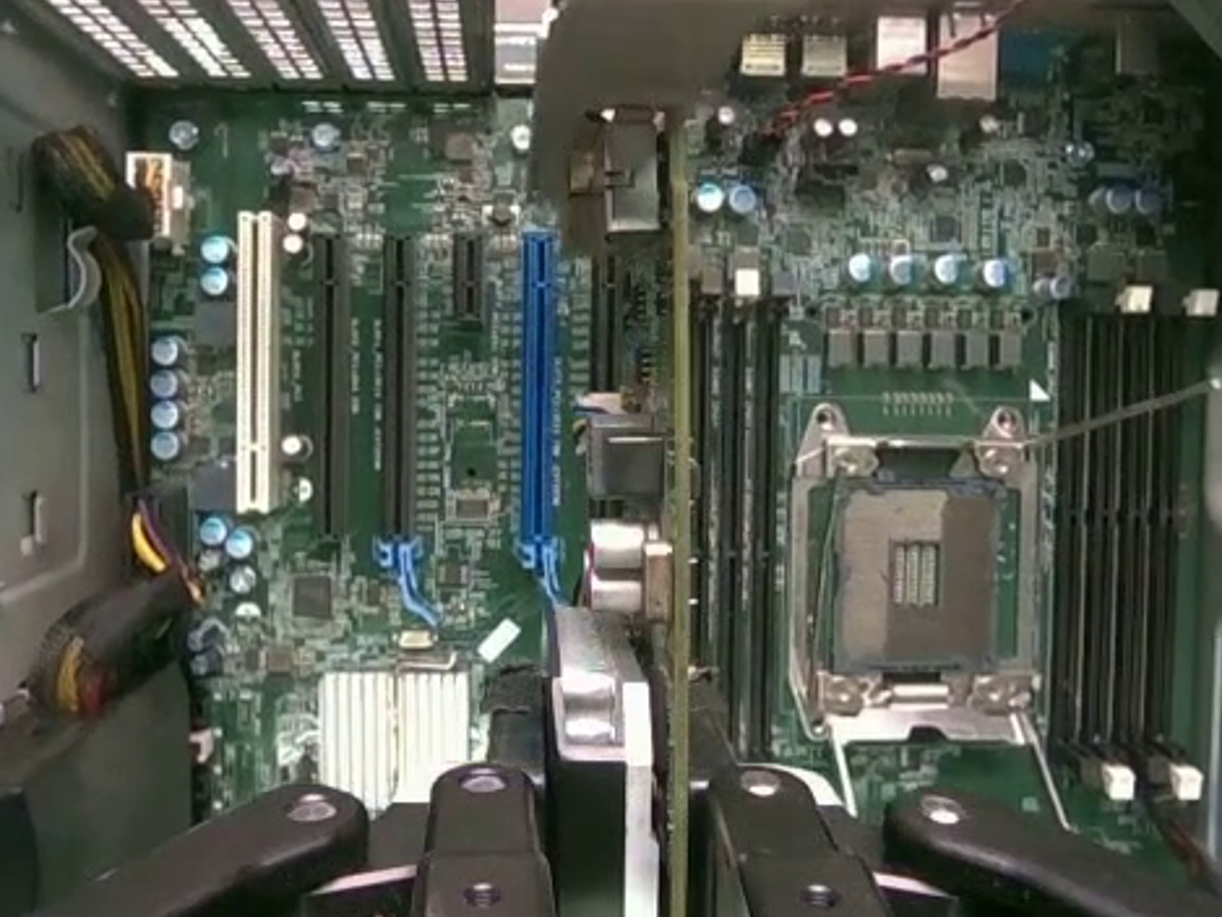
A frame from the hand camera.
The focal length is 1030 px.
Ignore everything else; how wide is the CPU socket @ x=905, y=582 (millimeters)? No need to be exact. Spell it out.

Seventy-eight millimetres

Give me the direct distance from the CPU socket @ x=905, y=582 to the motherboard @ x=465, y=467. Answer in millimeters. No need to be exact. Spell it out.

One hundred thirty-eight millimetres

